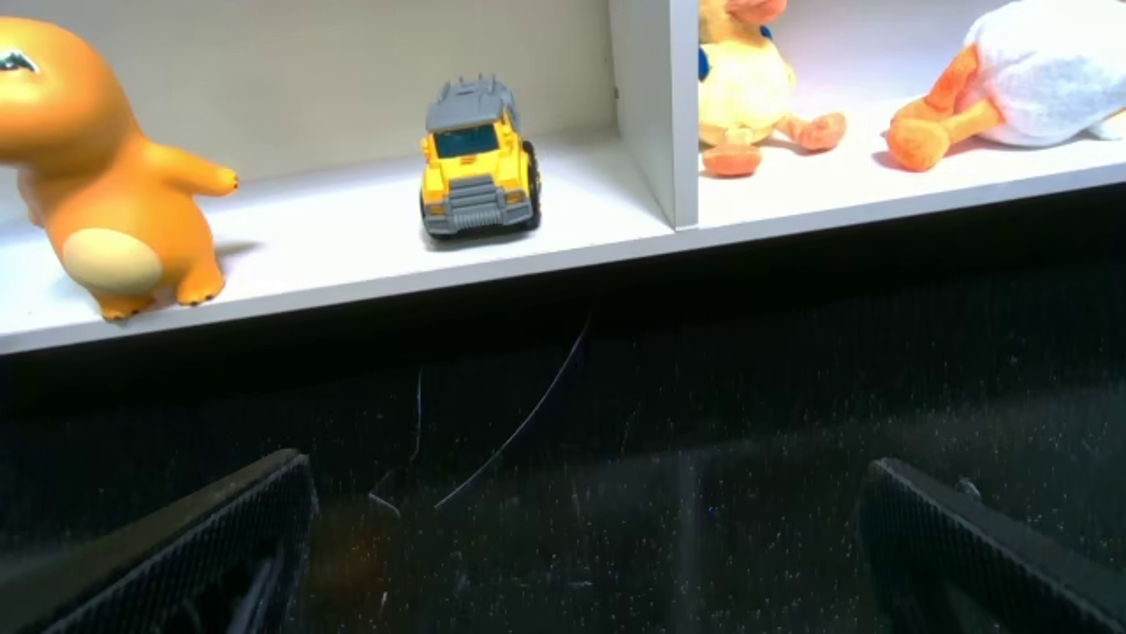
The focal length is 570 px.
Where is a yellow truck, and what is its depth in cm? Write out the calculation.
Pixel: (482, 168)
Opposite edges: (480, 78), (480, 226)
Size in pixels = 226 − 78 = 148 px
Real size ≈ 8.0 cm
Distance from the camera = focal length × real size ÷ size in pixels = 570 × 8.0 ÷ 148 = 30.8 cm
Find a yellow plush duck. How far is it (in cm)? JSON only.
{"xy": [745, 69], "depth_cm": 34.0}
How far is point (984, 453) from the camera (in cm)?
27.2
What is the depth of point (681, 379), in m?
0.34
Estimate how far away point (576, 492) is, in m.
0.29
